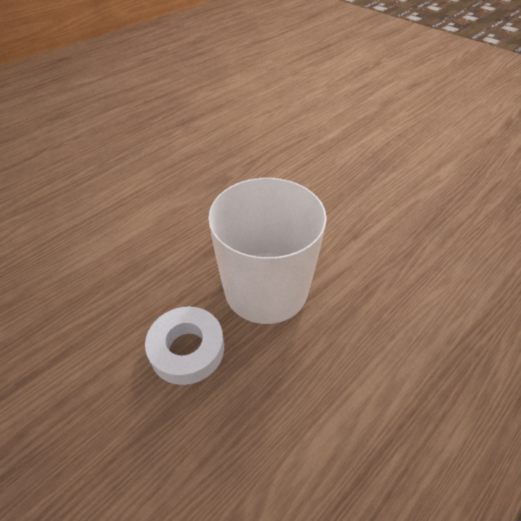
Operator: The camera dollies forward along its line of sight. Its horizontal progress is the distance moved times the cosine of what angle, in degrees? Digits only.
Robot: 49
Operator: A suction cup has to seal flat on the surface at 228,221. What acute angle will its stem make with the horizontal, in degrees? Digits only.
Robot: 3
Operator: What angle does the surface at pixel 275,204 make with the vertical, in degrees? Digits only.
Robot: 3
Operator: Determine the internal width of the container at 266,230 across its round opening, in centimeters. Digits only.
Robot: 9
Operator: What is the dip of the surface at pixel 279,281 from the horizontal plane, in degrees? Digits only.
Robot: 87
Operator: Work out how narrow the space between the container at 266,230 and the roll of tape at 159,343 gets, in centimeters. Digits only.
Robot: 2
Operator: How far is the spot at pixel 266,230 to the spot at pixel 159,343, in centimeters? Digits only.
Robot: 15
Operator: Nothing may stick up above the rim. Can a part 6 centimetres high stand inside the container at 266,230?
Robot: yep
